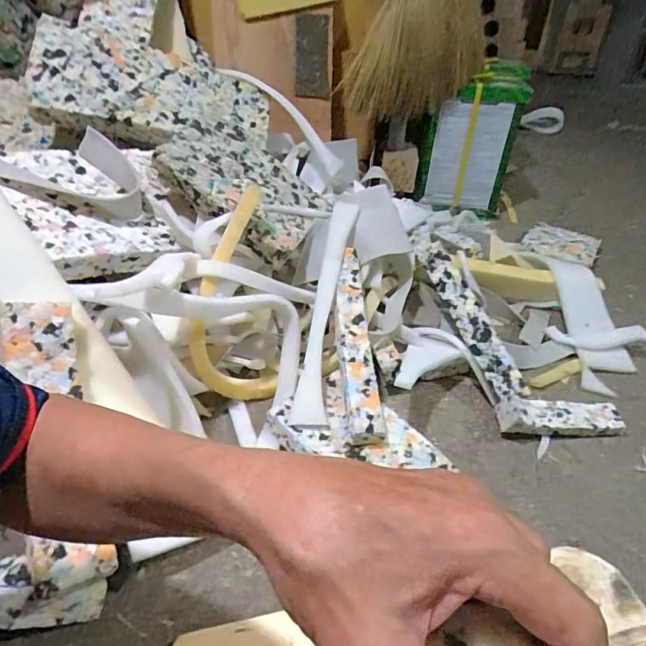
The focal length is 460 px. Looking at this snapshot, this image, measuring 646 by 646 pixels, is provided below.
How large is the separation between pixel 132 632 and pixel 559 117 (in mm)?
2379

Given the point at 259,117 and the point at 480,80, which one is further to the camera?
the point at 480,80

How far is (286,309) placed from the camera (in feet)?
2.222

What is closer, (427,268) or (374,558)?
(374,558)

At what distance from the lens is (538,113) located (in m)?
2.122

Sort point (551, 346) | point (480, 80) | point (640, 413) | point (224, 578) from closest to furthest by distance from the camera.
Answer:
point (224, 578)
point (640, 413)
point (551, 346)
point (480, 80)

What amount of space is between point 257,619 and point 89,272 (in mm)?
469

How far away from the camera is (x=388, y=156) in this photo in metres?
1.152

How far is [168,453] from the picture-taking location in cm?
21.5

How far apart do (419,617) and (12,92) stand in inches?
39.36

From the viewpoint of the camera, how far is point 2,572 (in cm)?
43.6

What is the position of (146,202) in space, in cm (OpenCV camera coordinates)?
(-27.0, -18.4, 71.0)

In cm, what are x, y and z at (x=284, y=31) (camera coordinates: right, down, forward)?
(-7.5, -57.4, 91.4)

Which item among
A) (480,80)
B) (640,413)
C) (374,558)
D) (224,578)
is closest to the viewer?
(374,558)

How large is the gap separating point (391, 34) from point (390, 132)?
10.79 inches

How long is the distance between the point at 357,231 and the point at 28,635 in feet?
2.181

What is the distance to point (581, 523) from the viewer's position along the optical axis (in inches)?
22.07

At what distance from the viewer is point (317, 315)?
702mm

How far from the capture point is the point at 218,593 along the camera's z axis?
47.7 cm

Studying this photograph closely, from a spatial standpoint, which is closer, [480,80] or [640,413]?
[640,413]

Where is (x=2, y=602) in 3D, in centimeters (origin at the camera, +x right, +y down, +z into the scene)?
(-28.8, 25.1, 41.7)

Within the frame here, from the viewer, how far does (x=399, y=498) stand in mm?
167

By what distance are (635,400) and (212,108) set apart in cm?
84.4
